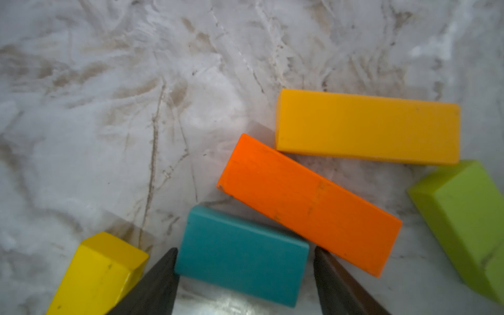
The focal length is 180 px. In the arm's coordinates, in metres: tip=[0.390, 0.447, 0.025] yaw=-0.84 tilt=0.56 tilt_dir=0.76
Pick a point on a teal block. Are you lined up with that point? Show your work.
Teal block: pixel (239, 259)
Going straight down, the gripper lands at: (249, 257)
Gap right in the picture ≈ -0.004 m
Gap up in the picture ≈ 0.005 m
Picture right, in the arm's axes = (cos(yaw), sin(yaw)) = (cos(-0.84), sin(-0.84)) = (0.667, -0.745)
Picture up, in the arm's axes = (-sin(yaw), cos(yaw)) = (0.745, 0.667)
Move = gap right × picture right + gap up × picture up = -0.004 × (0.667, -0.745) + 0.005 × (0.745, 0.667) = (0.001, 0.006) m
Goal = tip + move = (0.390, 0.447) + (0.001, 0.006) = (0.391, 0.453) m
Length of the move = √(0.001² + 0.006²) = 0.006 m
Lined up (within 0.02 m)? 0.006 < 0.02, so yes
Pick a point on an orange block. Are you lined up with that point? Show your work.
Orange block: pixel (308, 204)
Going straight down, the gripper lands at: (249, 257)
Gap right in the picture ≈ 0.029 m
Gap up in the picture ≈ 0.028 m
Picture right, in the arm's axes = (cos(yaw), sin(yaw)) = (cos(-0.84), sin(-0.84)) = (0.667, -0.745)
Picture up, in the arm's axes = (-sin(yaw), cos(yaw)) = (0.745, 0.667)
Move = gap right × picture right + gap up × picture up = 0.029 × (0.667, -0.745) + 0.028 × (0.745, 0.667) = (0.040, -0.003) m
Goal = tip + move = (0.390, 0.447) + (0.040, -0.003) = (0.430, 0.444) m
Length of the move = √(0.040² + (-0.003)²) = 0.040 m
Lined up (within 0.02 m)? 0.040 ≥ 0.02, so no
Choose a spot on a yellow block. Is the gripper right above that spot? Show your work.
Yellow block: pixel (100, 272)
Going straight down, the gripper lands at: (249, 257)
Gap right in the picture ≈ -0.070 m
Gap up in the picture ≈ -0.002 m
Picture right, in the arm's axes = (cos(yaw), sin(yaw)) = (cos(-0.84), sin(-0.84)) = (0.667, -0.745)
Picture up, in the arm's axes = (-sin(yaw), cos(yaw)) = (0.745, 0.667)
Move = gap right × picture right + gap up × picture up = -0.070 × (0.667, -0.745) + (-0.002) × (0.745, 0.667) = (-0.048, 0.051) m
Goal = tip + move = (0.390, 0.447) + (-0.048, 0.051) = (0.342, 0.498) m
Length of the move = √((-0.048)² + 0.051²) = 0.070 m
Lined up (within 0.02 m)? 0.070 ≥ 0.02, so no
